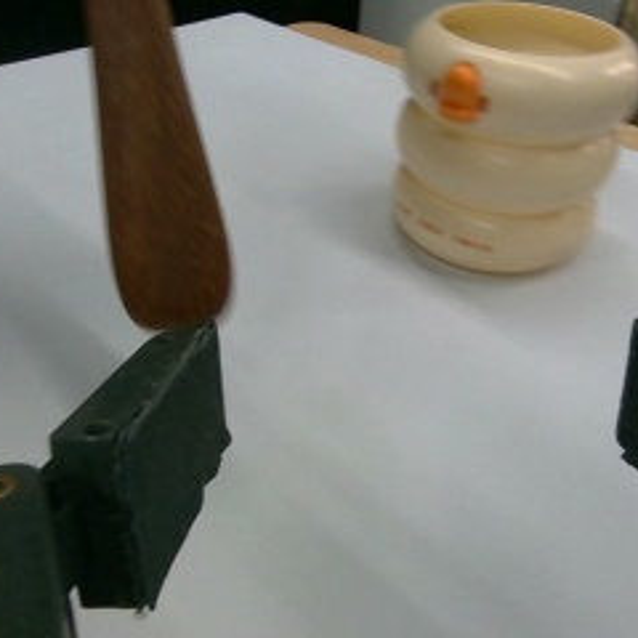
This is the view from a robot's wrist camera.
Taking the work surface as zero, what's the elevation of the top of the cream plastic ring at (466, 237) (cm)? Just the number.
3.0
